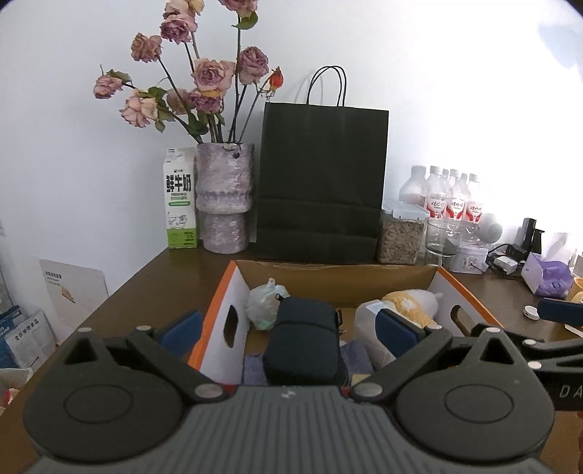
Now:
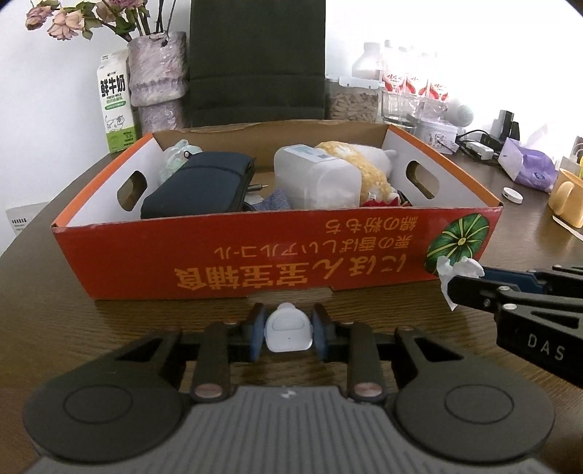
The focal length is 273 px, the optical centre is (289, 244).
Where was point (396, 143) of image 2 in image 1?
[443, 285]
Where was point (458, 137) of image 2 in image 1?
[487, 255]
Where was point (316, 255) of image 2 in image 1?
hidden
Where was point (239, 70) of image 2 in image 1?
[305, 196]
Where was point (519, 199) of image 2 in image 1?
[537, 317]
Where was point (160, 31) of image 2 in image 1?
[233, 141]
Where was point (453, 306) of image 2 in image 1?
hidden
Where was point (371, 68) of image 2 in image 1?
[416, 192]
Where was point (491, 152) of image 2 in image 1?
[515, 265]
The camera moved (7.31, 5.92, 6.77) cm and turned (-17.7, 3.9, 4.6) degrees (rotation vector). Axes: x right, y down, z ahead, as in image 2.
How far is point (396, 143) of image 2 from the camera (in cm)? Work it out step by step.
Same point in image 1: (443, 285)
Lens distortion: too large to triangulate
Depth ~ 31.5 cm
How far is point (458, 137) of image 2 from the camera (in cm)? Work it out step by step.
Same point in image 1: (487, 255)
Lens distortion: too large to triangulate
Depth ~ 53.4 cm
